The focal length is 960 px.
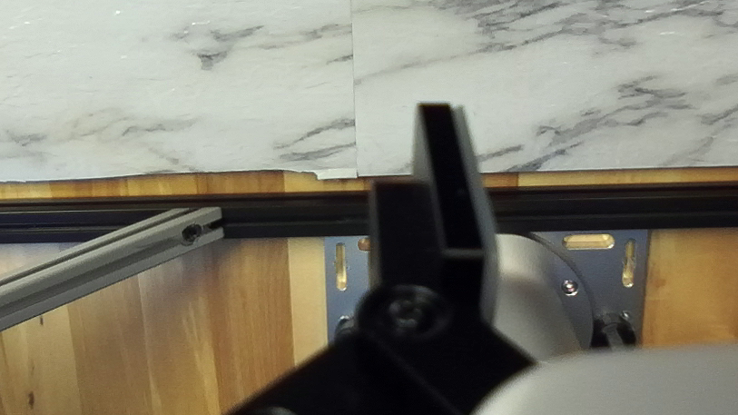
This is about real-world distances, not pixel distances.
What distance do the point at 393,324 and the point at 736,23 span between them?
460 mm

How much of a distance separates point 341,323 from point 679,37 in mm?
254

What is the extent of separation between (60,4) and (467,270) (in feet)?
1.45

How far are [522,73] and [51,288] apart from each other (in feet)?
0.88

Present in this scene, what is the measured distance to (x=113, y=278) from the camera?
19.48 inches

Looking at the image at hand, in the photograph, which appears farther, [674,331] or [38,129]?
[674,331]

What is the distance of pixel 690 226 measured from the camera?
553 millimetres

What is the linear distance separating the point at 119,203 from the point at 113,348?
0.330 ft

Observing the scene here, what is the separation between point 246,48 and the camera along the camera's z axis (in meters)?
0.51

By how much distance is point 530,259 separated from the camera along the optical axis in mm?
547

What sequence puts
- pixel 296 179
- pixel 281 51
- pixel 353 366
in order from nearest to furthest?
pixel 353 366, pixel 281 51, pixel 296 179

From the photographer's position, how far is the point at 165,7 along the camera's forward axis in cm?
50.0

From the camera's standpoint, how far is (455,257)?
0.11 metres

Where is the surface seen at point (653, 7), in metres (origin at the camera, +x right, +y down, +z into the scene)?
(0.149, -0.106, 0.504)

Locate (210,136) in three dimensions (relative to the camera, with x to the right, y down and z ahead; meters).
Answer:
(-0.089, -0.040, 0.531)

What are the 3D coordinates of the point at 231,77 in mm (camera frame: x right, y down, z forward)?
(-75, -71, 517)

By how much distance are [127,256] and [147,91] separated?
3.62 inches

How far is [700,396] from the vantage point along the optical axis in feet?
0.26

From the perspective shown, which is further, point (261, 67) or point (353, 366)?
point (261, 67)

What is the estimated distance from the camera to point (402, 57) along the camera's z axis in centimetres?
51.4

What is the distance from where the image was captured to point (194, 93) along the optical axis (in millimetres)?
521

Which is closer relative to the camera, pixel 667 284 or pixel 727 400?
pixel 727 400

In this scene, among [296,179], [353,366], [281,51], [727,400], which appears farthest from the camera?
[296,179]
